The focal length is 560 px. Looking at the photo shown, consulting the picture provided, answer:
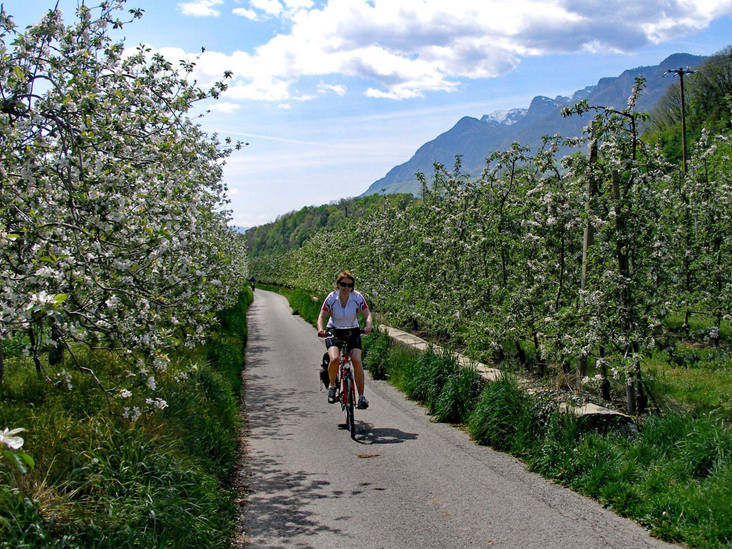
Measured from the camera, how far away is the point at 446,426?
25.0 feet

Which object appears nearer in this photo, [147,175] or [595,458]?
[595,458]

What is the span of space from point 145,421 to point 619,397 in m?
6.68

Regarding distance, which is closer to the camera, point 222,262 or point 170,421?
point 170,421

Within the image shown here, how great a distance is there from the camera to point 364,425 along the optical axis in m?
7.86

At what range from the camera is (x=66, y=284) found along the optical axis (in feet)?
14.9

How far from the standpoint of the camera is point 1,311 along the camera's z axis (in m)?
3.54

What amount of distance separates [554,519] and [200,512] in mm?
2882

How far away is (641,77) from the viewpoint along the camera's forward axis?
6.64 m

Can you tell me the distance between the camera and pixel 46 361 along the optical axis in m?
8.30

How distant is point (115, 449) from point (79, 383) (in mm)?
2117

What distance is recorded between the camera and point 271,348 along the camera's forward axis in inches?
709

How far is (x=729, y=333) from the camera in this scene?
39.3ft

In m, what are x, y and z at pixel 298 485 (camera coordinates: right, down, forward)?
(-0.70, 2.18, 5.75)

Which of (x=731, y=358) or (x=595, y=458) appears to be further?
(x=731, y=358)

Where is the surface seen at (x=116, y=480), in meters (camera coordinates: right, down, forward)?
(-1.86, 1.54, 4.15)

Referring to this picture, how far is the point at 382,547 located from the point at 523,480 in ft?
6.25

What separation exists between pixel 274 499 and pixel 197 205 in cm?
518

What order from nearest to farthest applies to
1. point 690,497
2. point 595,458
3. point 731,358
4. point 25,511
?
point 25,511 < point 690,497 < point 595,458 < point 731,358

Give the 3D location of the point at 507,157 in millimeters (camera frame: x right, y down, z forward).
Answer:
(2546, -2105, 9977)

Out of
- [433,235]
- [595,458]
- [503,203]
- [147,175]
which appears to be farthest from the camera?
[433,235]

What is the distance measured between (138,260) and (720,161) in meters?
12.5

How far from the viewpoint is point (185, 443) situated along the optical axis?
5664 millimetres
